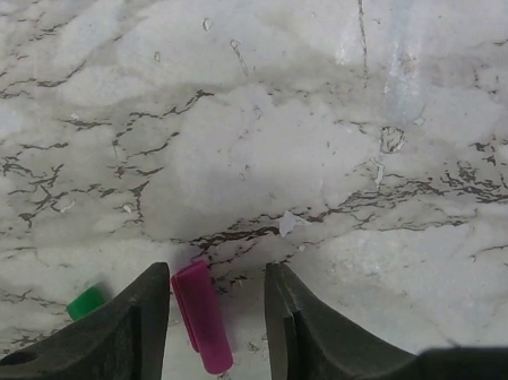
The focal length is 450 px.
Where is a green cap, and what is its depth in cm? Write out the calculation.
Position in the image: (93, 296)
Edge pixels: (68, 314), (102, 291)
Apparent size = √((102 − 68)² + (314 − 291)²) = 41 px
True size ≈ 1.4 cm
Distance = focal length × true size ÷ apparent size = 450 × 1.4 ÷ 41 = 15.4 cm
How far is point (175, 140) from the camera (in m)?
0.148
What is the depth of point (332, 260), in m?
0.157
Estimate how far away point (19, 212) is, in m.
0.157
